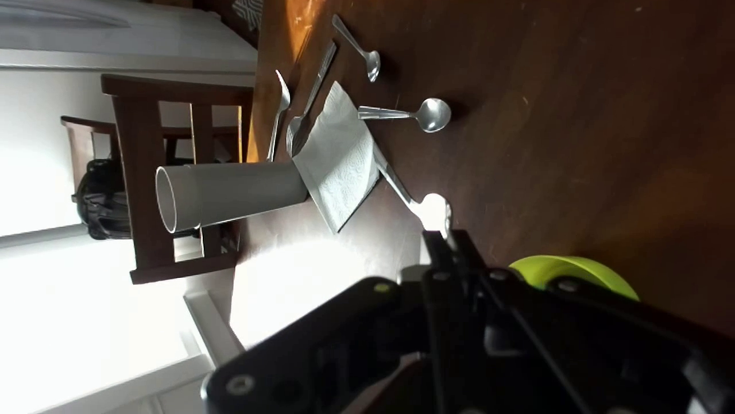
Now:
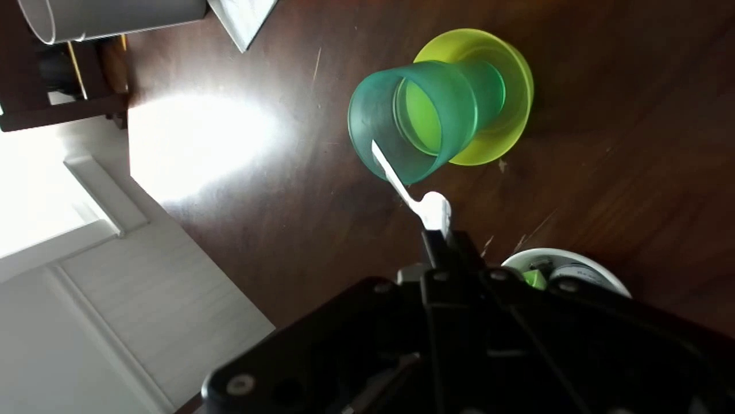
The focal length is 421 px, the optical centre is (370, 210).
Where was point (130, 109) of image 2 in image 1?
[237, 265]
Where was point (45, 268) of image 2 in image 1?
[145, 401]
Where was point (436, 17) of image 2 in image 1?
[522, 230]
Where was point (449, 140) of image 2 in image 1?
hidden
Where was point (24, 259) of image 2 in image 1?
[130, 389]
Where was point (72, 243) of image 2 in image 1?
[172, 376]
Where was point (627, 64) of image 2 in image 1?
out of view
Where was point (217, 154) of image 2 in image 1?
hidden
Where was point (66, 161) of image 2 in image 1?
[186, 295]
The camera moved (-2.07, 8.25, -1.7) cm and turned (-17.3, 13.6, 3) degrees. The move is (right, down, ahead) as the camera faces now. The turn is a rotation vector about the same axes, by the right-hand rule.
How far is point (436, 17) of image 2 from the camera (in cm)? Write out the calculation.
Match in image 1: (522, 230)
Lens distortion: small
With the camera's turn undone = (522, 230) rotated by (17.3, -13.6, -3) degrees = (416, 97)
Disparity in y = 97 - 17 = 80 px
Pixels from centre = 97 - 210 = -113 px
Depth = (focal length · move down - pixels from centre · move ahead) / disparity = (421 · 8.25 - (-113) · (-1.7)) / 80 = (3473.25 - 192.1) / 80 = 3281.15 / 80 = 41.0 cm
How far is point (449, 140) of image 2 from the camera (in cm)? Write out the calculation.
Match in image 1: hidden, so can't triangulate
Depth by eye ≈ 31.4 cm
